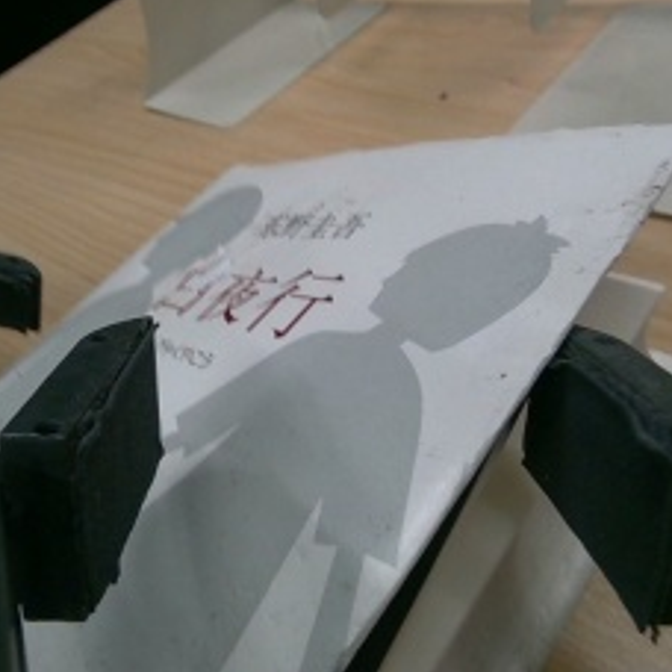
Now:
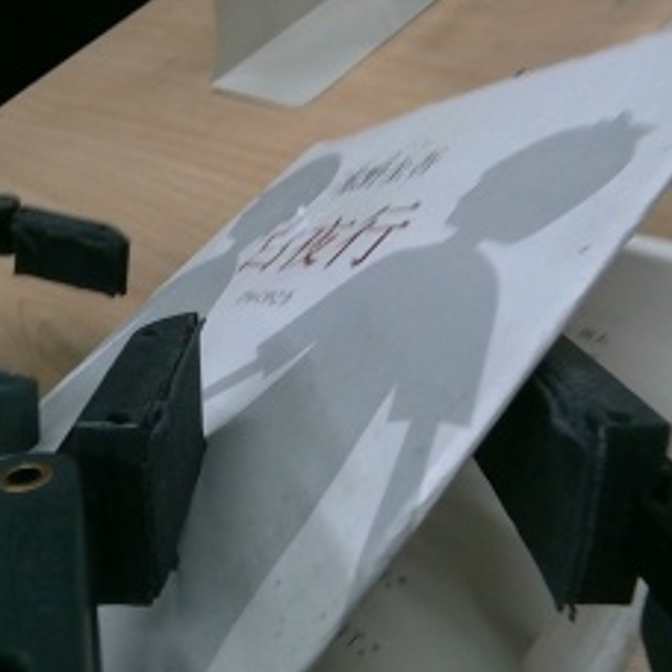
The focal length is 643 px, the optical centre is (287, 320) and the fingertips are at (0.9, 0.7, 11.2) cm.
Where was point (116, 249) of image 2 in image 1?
[27, 284]
